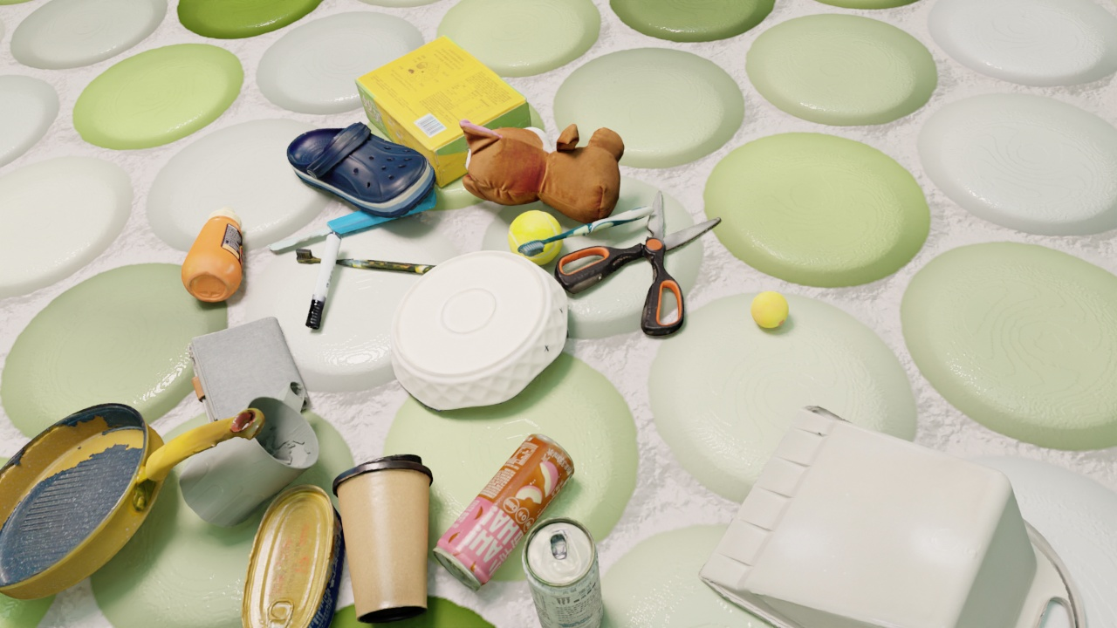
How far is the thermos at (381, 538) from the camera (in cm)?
72.8
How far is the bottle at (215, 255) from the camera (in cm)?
98.8
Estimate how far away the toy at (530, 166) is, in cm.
96.8
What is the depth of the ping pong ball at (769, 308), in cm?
87.3
